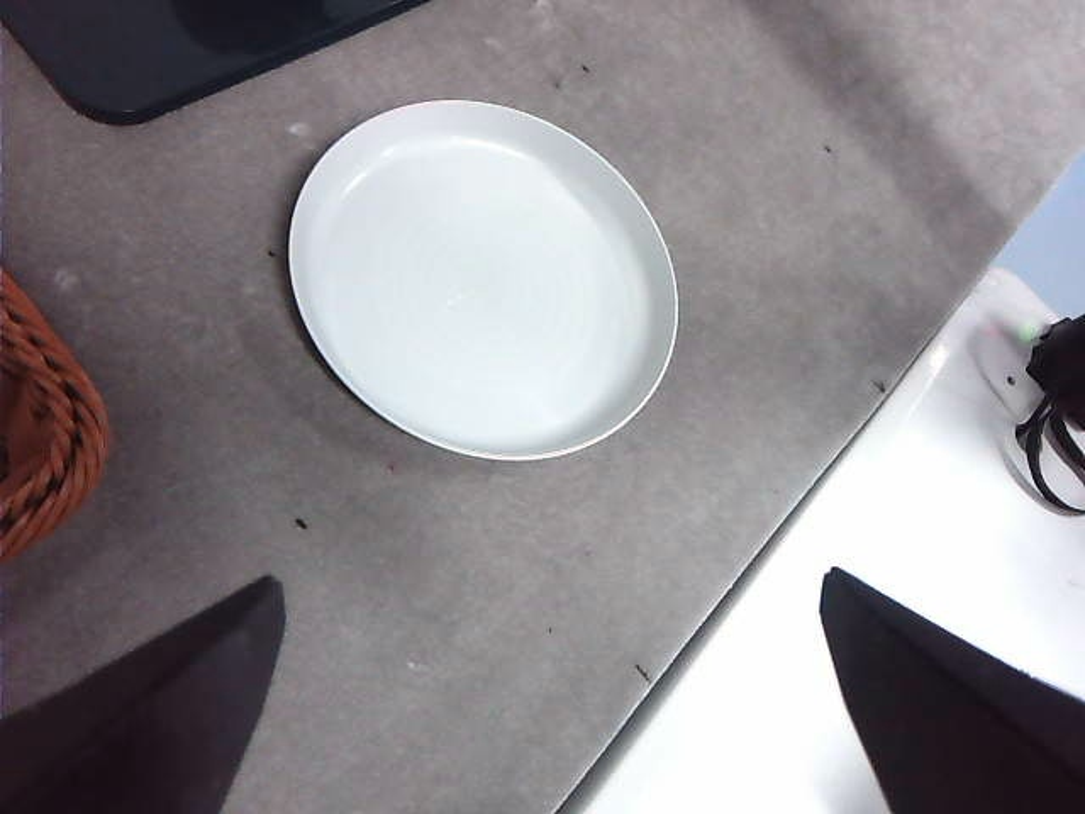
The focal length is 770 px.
Not the length, the width: how wide is the plate? In inches, please. Leave out the unit. 7.4
What is the depth value of the plate? In inches, please. Leave out the unit. 14.6
